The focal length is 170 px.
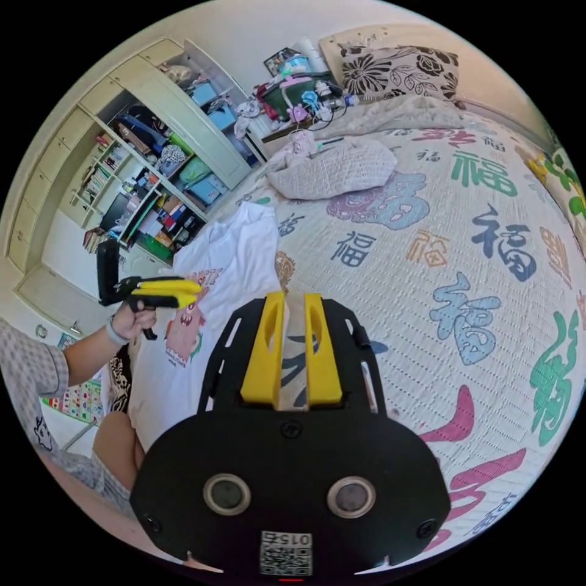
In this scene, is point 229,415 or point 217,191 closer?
point 229,415

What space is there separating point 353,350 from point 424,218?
19.5 cm

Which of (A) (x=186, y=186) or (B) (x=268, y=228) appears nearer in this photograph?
(B) (x=268, y=228)

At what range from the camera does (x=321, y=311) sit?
98 mm

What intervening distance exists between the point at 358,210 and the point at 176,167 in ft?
6.267

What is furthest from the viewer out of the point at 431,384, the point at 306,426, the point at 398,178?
the point at 398,178

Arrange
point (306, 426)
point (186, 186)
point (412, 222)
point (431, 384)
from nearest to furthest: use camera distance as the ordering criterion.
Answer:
point (306, 426) → point (431, 384) → point (412, 222) → point (186, 186)

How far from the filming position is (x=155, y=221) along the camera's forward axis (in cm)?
144.5

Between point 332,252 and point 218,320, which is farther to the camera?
point 218,320

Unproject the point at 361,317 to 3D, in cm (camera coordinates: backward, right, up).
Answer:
(-15.1, 6.2, -1.9)

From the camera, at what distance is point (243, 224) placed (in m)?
0.340

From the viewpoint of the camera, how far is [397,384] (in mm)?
110

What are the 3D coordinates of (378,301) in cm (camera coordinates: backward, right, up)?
(-15.0, 7.9, -0.4)

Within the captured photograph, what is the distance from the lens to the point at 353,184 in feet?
0.706

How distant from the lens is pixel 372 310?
0.486 ft

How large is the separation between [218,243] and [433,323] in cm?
41.0

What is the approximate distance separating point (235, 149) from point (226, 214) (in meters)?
1.618

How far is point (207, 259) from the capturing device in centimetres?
36.4

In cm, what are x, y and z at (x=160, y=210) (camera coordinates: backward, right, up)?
(-142.7, -149.1, 95.8)

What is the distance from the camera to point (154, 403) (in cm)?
25.2

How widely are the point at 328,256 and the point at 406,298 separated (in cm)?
10.4

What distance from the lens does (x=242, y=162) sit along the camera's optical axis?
4.851 ft

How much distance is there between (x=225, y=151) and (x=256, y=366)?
2.066m
